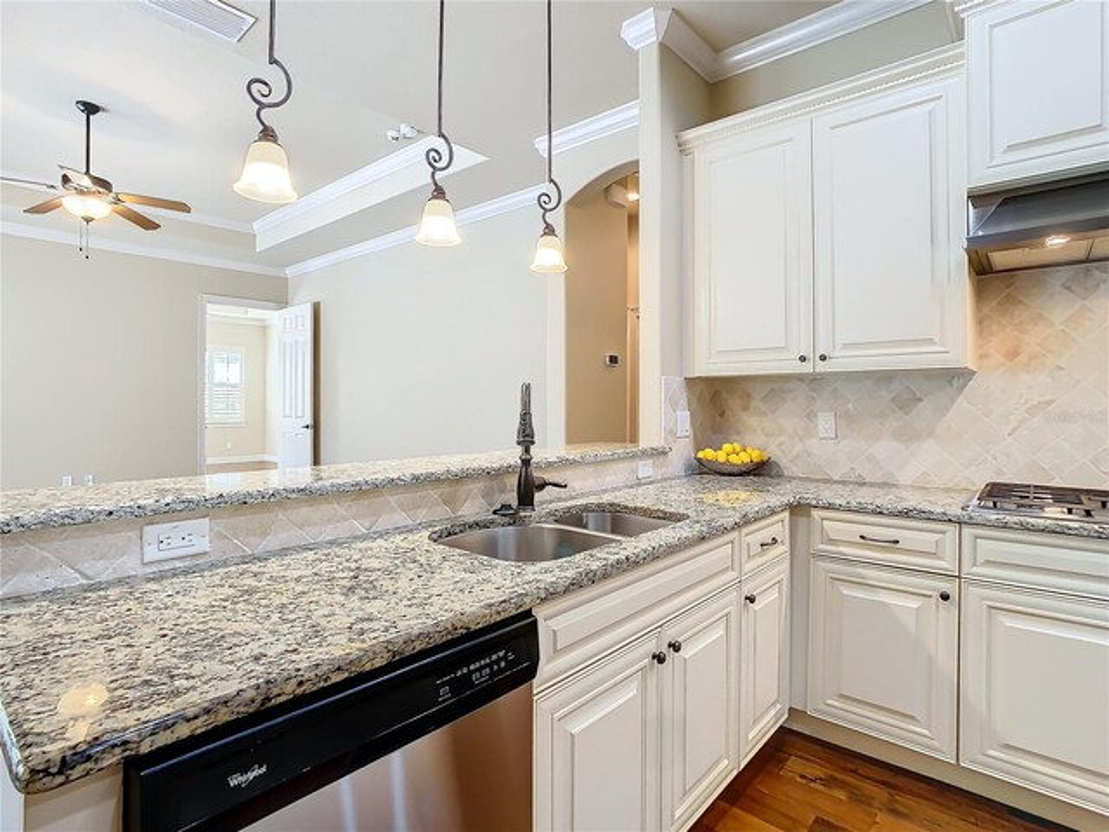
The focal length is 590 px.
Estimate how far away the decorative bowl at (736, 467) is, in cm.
261.4
